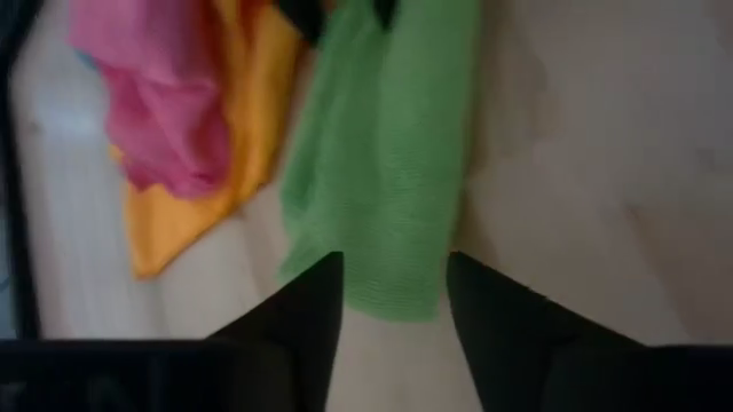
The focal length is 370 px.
> Would tapping the pink towel at (141, 38) from the left move it closer to the middle of the image?
Yes.
> The pink towel at (141, 38) would end up on which side, right or left, if the picture were turned through 180°?
Right.
